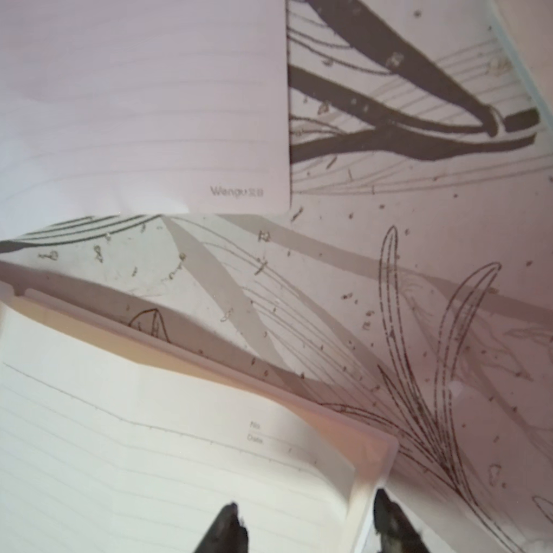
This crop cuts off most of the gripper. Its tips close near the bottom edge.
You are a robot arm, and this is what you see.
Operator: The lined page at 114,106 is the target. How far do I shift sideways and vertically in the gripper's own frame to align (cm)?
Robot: 6.9 cm left / 9.3 cm up
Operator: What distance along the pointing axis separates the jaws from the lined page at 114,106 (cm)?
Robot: approx. 8.2 cm
